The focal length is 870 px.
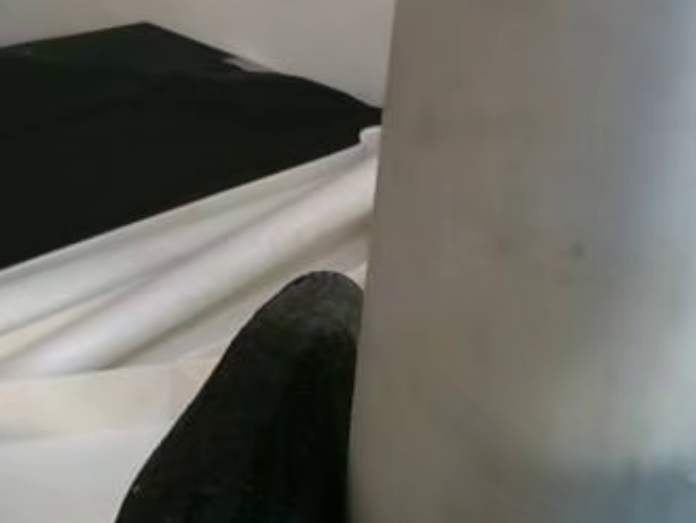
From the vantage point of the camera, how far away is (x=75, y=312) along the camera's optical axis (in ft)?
1.533

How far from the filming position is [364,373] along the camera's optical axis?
6.4 cm

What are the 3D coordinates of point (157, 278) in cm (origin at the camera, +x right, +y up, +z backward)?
(-10.5, -0.8, -49.7)

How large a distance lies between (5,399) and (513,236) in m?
0.411

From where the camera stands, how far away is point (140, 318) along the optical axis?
0.475 metres

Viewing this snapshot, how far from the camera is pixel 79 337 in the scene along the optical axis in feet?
1.497

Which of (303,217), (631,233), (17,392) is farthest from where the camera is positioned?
(303,217)

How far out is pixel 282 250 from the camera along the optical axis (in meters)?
0.548

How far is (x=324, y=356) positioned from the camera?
7.4 centimetres

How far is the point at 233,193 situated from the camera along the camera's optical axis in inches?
23.66

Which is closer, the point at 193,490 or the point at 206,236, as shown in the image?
the point at 193,490

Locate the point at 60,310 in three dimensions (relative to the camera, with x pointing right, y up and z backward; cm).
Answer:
(-14.8, -2.4, -46.6)

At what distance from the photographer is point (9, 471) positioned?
1.324ft

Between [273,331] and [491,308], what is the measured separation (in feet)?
0.091

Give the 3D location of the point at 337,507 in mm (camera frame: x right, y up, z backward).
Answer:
(-1, -19, -68)

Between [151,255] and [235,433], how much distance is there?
45.9 cm

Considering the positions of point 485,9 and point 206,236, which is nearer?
point 485,9

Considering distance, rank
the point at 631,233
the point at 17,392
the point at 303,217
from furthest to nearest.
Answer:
the point at 303,217 > the point at 17,392 > the point at 631,233

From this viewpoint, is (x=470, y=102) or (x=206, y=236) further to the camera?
(x=206, y=236)

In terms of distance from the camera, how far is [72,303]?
0.471 metres

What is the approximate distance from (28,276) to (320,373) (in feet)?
1.432

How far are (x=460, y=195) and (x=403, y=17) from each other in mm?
14

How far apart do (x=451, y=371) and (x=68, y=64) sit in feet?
2.892
